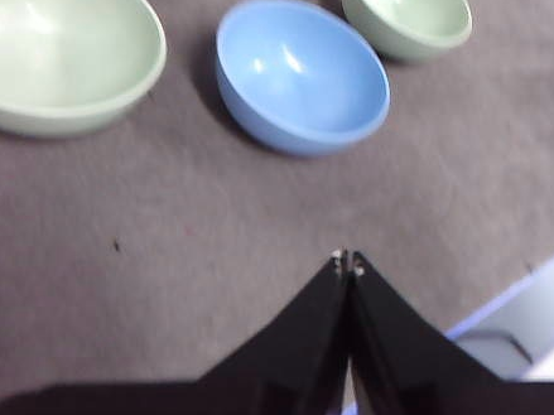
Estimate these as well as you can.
**Question:** lateral delta fingertips to the blue bowl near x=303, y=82
Use mm.
**Answer:** My estimate is 37 millimeters left.

**Question:** Depth estimate for the blue bowl, please. Use mm.
**Answer:** The depth is 480 millimeters.

